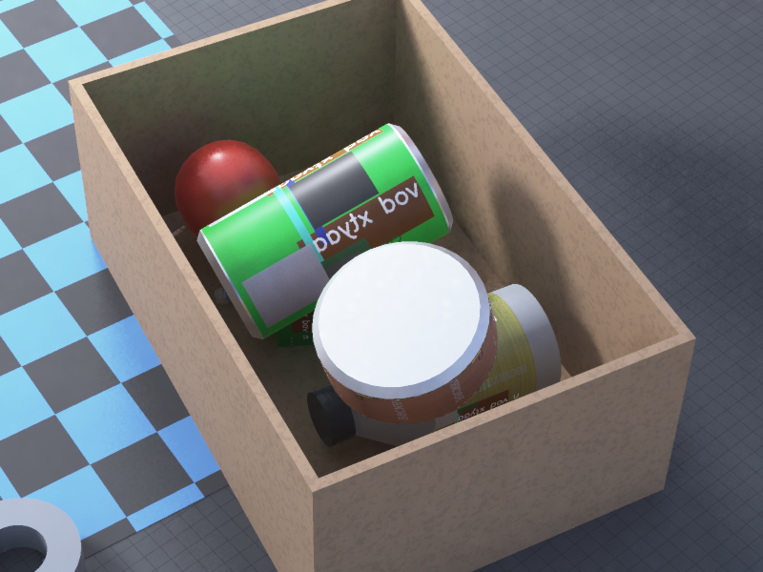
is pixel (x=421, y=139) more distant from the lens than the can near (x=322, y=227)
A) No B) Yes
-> B
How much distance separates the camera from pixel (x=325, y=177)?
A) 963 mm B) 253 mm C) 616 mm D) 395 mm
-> A
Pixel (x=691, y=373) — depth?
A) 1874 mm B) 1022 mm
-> B
